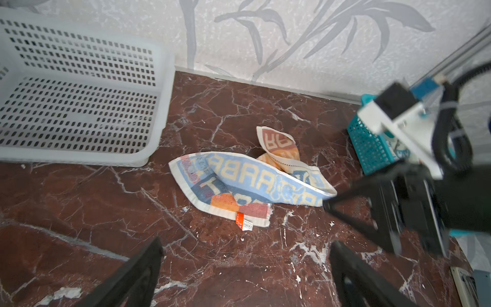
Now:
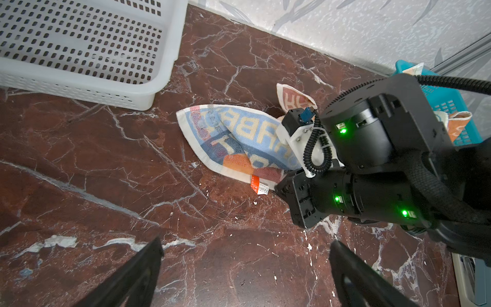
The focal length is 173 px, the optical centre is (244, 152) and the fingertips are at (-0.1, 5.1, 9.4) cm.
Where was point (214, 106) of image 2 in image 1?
[201, 154]
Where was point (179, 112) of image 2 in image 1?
[172, 162]
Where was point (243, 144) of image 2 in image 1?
[227, 185]
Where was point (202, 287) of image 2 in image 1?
out of view
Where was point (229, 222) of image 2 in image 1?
[218, 261]
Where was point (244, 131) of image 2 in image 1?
[228, 173]
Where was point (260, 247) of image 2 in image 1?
[249, 283]
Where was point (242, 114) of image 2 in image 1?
[226, 158]
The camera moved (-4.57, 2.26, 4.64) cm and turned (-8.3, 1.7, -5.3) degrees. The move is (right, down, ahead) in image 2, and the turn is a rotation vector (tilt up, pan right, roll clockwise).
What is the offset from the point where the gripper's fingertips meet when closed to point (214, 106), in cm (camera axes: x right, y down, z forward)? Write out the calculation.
In image 1: (201, 154)
Lens distortion: small, but non-square pixels can throw off triangulation
Depth ≈ 32.0 cm
Right of the camera ≈ -5.6 cm
Down from the camera ≈ -8.0 cm
From the fingertips = (right, down, depth) − fingertips = (-5.6, -8.0, 32.0) − (-0.1, 5.1, 9.4) = (-5.5, -13.1, 22.6) cm
Between the fingers? no
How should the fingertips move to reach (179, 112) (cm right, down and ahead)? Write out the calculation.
In image 1: (172, 162)
Lens distortion: small, but non-square pixels can throw off triangulation
Depth ≈ 30.5 cm
Right of the camera ≈ -11.5 cm
Down from the camera ≈ -6.6 cm
From the fingertips = (right, down, depth) − fingertips = (-11.5, -6.6, 30.5) − (-0.1, 5.1, 9.4) = (-11.4, -11.7, 21.1) cm
Between the fingers? no
